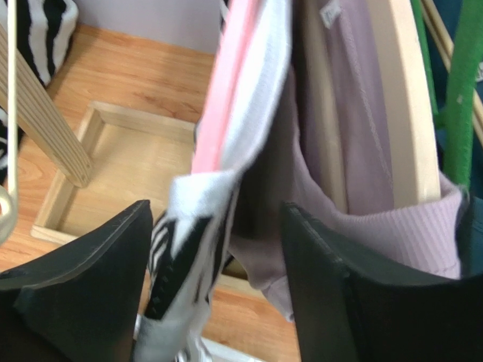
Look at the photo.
remaining TCP advance to the strap located at 482,7?
Answer: 5.0 centimetres or so.
Is the strap located at 482,7 left or right of the gripper, and by how much?
Answer: 10.4 centimetres to the right, more or less.
